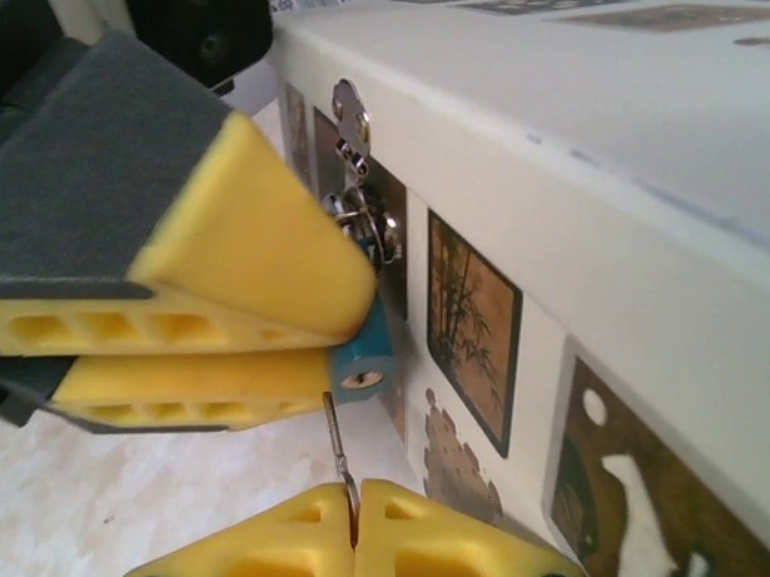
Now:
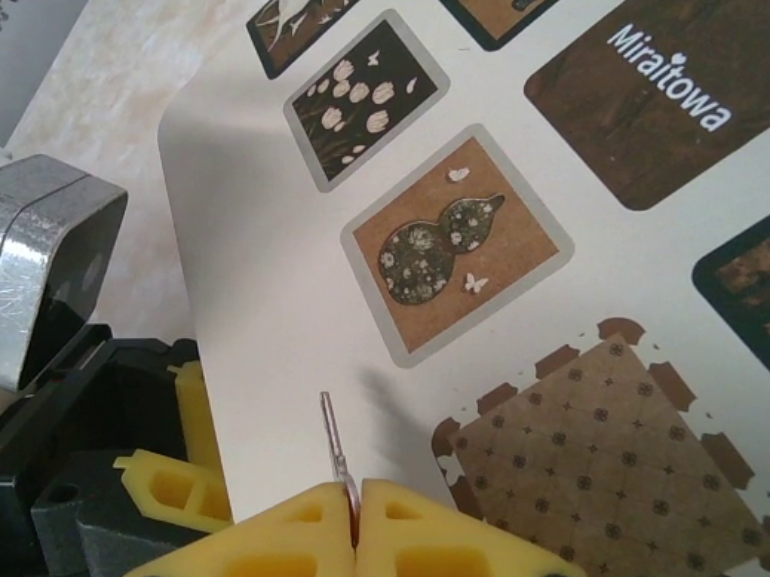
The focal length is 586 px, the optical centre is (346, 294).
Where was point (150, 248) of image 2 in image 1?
hidden
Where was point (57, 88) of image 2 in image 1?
hidden
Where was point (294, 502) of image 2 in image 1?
on the gripper
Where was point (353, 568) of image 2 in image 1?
on the gripper
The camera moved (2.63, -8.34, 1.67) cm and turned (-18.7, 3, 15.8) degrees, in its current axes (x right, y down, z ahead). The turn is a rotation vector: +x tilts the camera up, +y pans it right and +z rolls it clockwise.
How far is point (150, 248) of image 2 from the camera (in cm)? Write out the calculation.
Same point in image 1: hidden, so can't triangulate
Estimated depth ≈ 33.2 cm
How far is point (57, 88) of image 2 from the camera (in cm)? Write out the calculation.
Same point in image 1: hidden, so can't triangulate
Estimated depth ≈ 52.0 cm
